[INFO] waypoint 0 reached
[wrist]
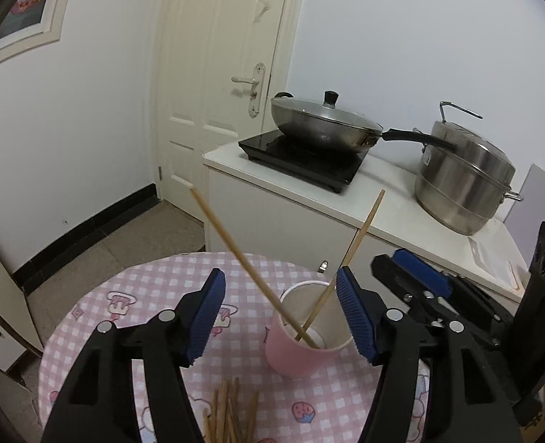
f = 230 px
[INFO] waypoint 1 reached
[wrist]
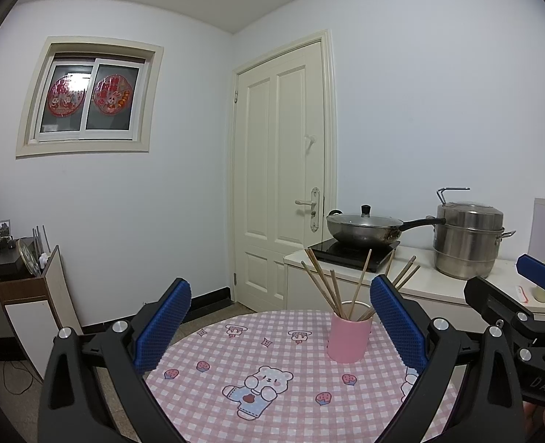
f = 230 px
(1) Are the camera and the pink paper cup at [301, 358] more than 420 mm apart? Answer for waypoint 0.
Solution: no
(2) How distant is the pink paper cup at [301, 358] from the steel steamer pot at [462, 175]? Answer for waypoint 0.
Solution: 499 mm
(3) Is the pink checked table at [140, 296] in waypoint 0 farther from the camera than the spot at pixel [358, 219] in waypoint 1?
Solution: no
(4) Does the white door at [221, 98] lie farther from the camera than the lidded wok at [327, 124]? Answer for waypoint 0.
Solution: yes
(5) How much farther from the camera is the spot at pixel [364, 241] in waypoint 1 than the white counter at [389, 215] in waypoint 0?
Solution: 313 mm
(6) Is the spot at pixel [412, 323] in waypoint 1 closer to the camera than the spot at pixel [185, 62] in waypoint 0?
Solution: yes
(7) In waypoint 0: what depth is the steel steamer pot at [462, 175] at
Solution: 369 mm
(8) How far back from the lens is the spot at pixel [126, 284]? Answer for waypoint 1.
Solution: 1319 mm
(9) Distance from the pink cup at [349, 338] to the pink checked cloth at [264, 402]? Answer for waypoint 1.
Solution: 188 mm
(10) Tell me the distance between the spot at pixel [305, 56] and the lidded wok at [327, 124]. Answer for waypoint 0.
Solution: 484 mm
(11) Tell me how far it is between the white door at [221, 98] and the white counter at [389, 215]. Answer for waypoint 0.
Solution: 941 mm
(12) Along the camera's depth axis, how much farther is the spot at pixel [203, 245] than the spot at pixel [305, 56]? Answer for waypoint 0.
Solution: 647 mm
